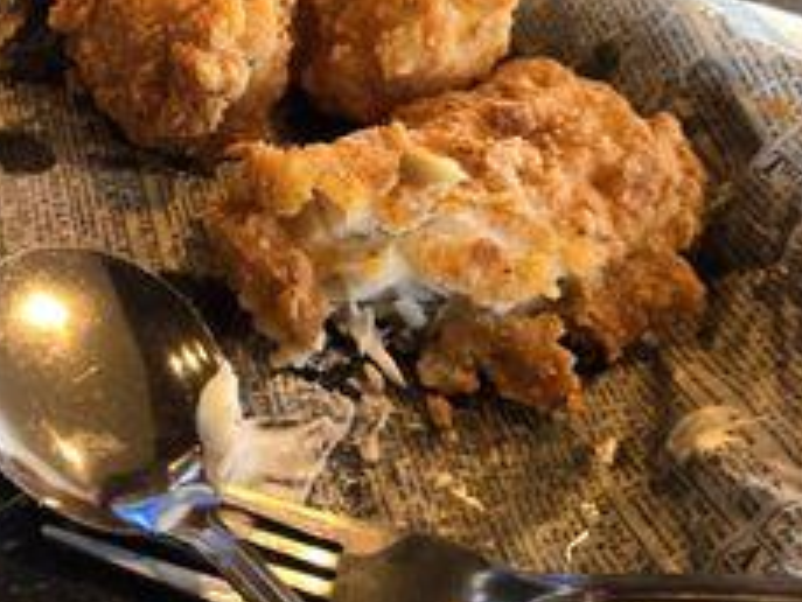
The additional distance from the camera to the surface at 183,15, beyond the surface at 334,554, is 49 mm.
From the lens, the fried food on plate at 474,232 is about 290 mm away.
The distance between the camera and the surface at 106,442 comes out to 277 mm.
The distance from the camera to the spoon bowl at 85,383 is 285 mm.
In this image, the depth of the surface at 733,526 is roughly 268 mm.
